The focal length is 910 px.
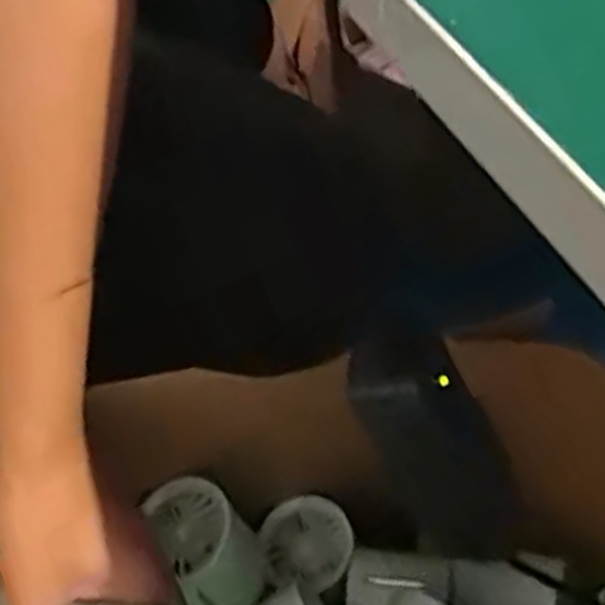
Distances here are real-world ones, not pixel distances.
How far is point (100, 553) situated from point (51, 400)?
7.2cm

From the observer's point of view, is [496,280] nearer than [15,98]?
No

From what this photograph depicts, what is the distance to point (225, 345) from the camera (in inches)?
19.75

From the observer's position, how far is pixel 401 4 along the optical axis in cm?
21.9

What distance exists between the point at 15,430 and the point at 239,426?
144 mm

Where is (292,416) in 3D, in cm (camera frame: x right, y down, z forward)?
(-0.7, 6.4, 53.3)

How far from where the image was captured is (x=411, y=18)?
8.56 inches

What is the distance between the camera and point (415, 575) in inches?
22.63

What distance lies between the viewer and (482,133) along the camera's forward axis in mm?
208

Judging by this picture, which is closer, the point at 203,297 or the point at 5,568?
the point at 5,568

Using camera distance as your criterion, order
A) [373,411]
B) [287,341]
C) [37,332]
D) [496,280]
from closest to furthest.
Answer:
[373,411] → [37,332] → [287,341] → [496,280]

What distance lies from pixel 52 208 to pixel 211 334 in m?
0.145

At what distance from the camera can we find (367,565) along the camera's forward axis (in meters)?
0.582

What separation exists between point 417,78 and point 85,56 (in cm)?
17.8

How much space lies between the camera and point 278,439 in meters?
0.549

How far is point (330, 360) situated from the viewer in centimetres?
50.0

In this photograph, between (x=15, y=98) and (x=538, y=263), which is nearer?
(x=15, y=98)

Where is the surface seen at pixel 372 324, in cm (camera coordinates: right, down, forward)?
(3.5, 1.0, 48.2)

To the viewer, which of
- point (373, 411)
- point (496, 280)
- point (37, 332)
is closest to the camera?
point (373, 411)

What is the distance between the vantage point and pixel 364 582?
0.578 meters

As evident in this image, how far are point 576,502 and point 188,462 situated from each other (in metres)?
0.225

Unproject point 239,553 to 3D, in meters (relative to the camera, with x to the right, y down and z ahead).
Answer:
(-0.039, 0.145, 0.554)

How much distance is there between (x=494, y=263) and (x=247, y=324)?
0.165 meters
